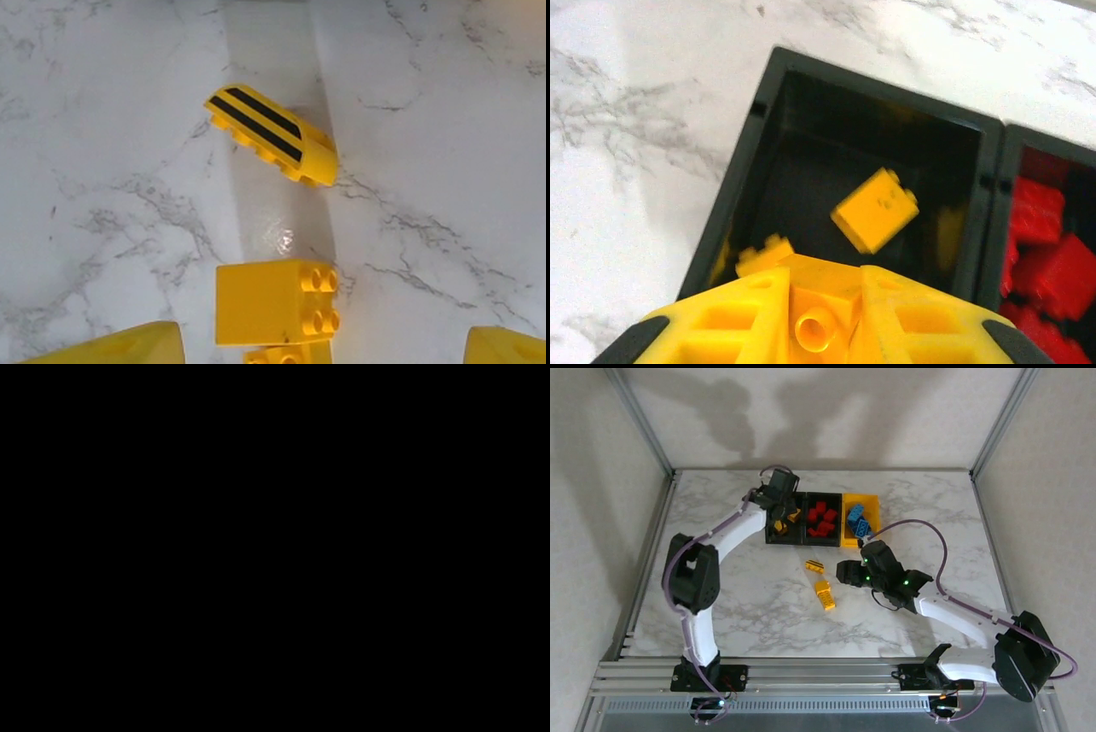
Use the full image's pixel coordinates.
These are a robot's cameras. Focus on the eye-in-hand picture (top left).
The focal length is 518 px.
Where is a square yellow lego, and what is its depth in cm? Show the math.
Pixel: (276, 303)
Edge pixels: (215, 303), (332, 303)
Apparent size = 332 - 215 = 117 px
True size: about 4.8 cm
Distance from the camera = focal length * true size / apparent size = 518 * 4.8 / 117 = 21.3 cm
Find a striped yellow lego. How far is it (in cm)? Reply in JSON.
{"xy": [271, 135], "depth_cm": 22.0}
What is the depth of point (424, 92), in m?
0.228
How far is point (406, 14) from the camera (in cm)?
24.1
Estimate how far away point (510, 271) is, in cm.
19.5
